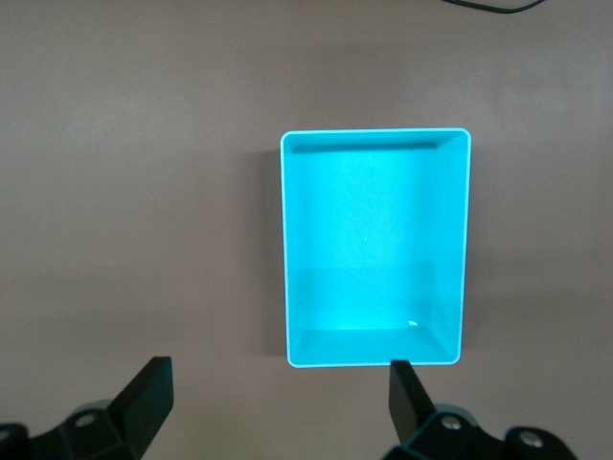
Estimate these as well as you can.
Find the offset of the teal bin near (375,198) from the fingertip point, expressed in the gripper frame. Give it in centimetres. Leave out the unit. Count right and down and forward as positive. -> 11.7, -6.2, 41.2
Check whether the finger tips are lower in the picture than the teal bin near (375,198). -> yes
